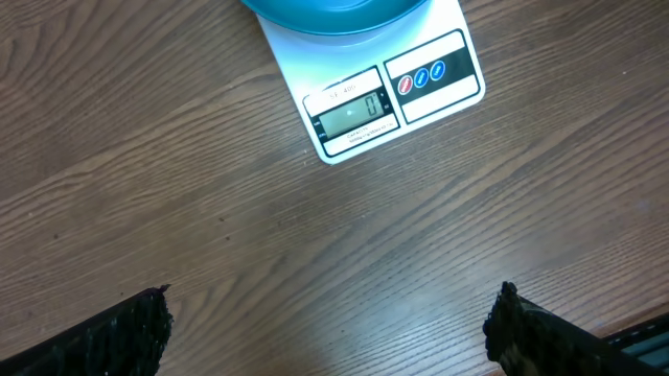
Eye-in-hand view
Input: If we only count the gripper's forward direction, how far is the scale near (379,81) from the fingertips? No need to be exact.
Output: About 22 centimetres
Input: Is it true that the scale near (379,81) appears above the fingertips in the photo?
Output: Yes
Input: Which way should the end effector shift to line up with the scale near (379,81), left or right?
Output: Right
